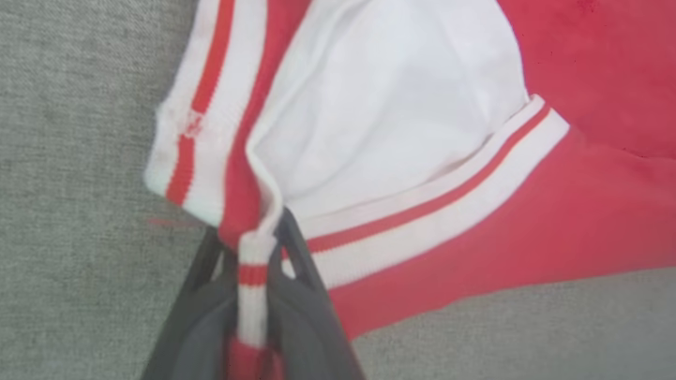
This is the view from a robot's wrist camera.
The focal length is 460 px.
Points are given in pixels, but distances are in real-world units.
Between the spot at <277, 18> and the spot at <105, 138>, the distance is 0.06 metres.
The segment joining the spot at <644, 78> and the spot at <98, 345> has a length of 0.27 metres.
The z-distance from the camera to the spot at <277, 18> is 0.12 metres.
